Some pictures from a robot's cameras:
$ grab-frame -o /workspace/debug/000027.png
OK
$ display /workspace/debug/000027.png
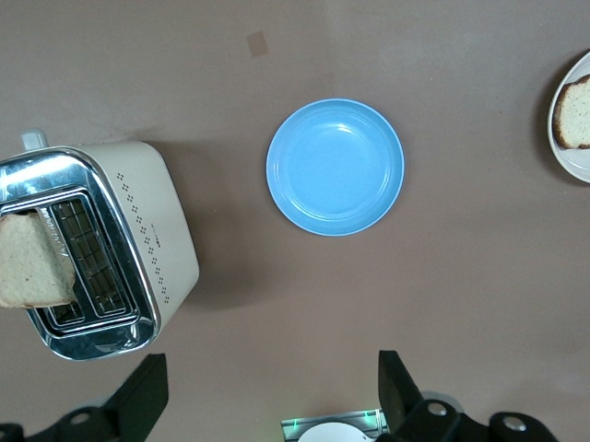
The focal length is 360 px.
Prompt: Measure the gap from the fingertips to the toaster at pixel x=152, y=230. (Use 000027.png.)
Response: 32.6 centimetres.

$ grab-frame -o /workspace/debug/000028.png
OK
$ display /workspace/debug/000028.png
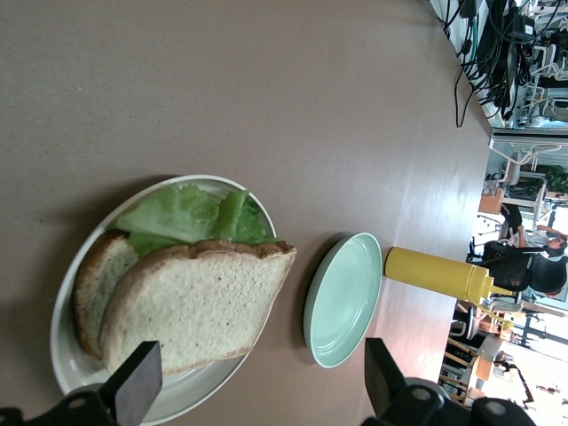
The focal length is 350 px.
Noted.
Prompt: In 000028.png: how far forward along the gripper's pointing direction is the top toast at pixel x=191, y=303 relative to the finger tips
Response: 7.5 centimetres.

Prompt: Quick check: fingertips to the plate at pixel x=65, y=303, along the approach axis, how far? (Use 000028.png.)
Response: 5.3 centimetres.

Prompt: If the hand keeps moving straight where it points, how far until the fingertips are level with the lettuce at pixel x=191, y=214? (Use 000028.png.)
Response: 8.2 centimetres.

